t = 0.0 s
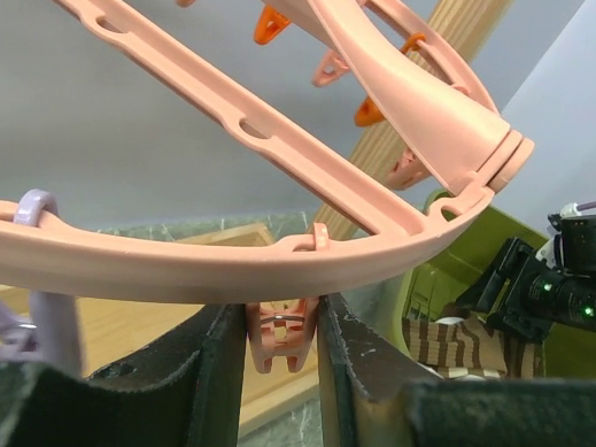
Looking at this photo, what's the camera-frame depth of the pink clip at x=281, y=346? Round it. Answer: Around 13 cm
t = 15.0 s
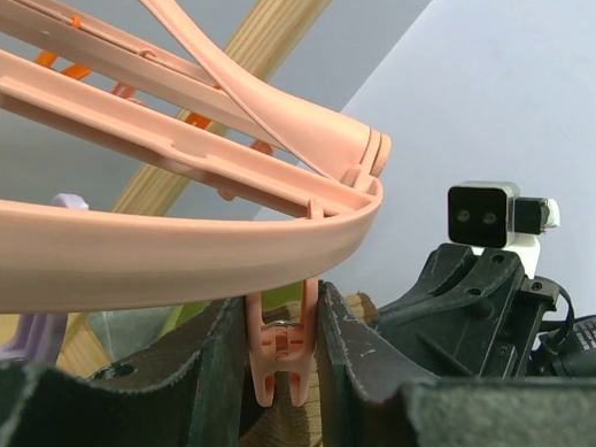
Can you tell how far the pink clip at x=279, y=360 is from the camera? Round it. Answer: Around 13 cm
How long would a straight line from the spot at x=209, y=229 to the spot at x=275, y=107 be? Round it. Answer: Around 10 cm
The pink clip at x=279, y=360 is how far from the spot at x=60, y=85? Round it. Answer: Around 10 cm
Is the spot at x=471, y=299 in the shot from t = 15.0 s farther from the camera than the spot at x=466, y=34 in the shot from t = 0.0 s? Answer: No
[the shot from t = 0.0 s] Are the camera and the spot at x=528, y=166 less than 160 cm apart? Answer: Yes
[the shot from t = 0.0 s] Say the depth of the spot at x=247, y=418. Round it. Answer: Around 43 cm
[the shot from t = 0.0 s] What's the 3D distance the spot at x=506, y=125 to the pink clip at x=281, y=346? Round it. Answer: Around 11 cm
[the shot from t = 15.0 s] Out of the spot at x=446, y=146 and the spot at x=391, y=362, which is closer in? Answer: The spot at x=391, y=362
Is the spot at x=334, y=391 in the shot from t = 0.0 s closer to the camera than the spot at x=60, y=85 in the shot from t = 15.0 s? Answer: Yes
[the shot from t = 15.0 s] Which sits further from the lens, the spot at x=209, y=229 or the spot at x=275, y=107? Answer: The spot at x=275, y=107
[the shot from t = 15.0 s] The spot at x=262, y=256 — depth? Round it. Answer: Around 10 cm
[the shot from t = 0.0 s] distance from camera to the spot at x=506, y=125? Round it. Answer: Around 16 cm
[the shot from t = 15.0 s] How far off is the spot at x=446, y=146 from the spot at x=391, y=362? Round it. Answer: Around 76 cm
